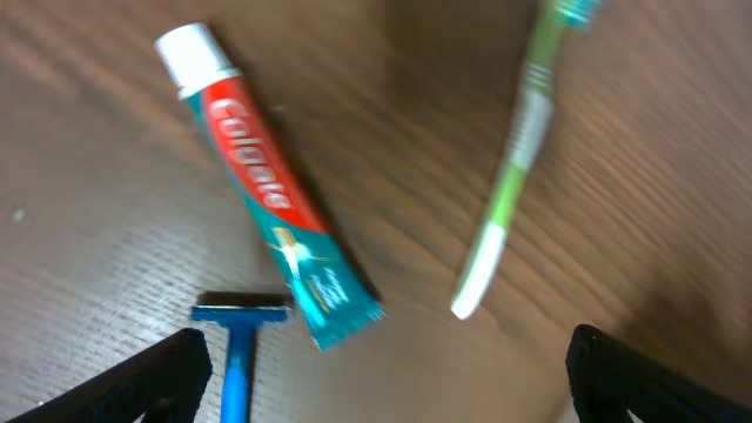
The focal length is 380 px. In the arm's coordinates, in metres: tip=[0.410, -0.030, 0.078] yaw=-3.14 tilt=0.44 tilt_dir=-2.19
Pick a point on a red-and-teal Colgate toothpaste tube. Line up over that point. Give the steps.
Red-and-teal Colgate toothpaste tube: pixel (341, 307)
Where the gripper would land: (331, 270)
Gap right in the picture ≈ 0.005 m
Gap up in the picture ≈ -0.019 m
Picture right, in the arm's axes = (cos(yaw), sin(yaw)) = (cos(-3.14), sin(-3.14)) = (-1.000, -0.002)
Picture up, in the arm's axes = (-sin(yaw), cos(yaw)) = (0.002, -1.000)
Move = gap right × picture right + gap up × picture up = 0.005 × (-1.000, -0.002) + (-0.019) × (0.002, -1.000) = (-0.005, 0.019) m
Target = tip + move = (0.410, -0.030) + (-0.005, 0.019) = (0.405, -0.011) m
Length of the move = √((-0.005)² + 0.019²) = 0.01965 m
Lined up before moving (within 0.02 m)? 0.01965 < 0.02, so yes
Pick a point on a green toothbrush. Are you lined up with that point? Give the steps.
Green toothbrush: pixel (552, 25)
Where the gripper would land: (331, 270)
Gap right in the picture ≈ 0.115 m
Gap up in the picture ≈ 0.120 m
Picture right, in the arm's axes = (cos(yaw), sin(yaw)) = (cos(-3.14), sin(-3.14)) = (-1.000, -0.002)
Picture up, in the arm's axes = (-sin(yaw), cos(yaw)) = (0.002, -1.000)
Move = gap right × picture right + gap up × picture up = 0.115 × (-1.000, -0.002) + 0.120 × (0.002, -1.000) = (-0.115, -0.120) m
Target = tip + move = (0.410, -0.030) + (-0.115, -0.120) = (0.295, -0.150) m
Length of the move = √((-0.115)² + (-0.120)²) = 0.166 m
Lined up (within 0.02 m)? 0.166 ≥ 0.02, so no
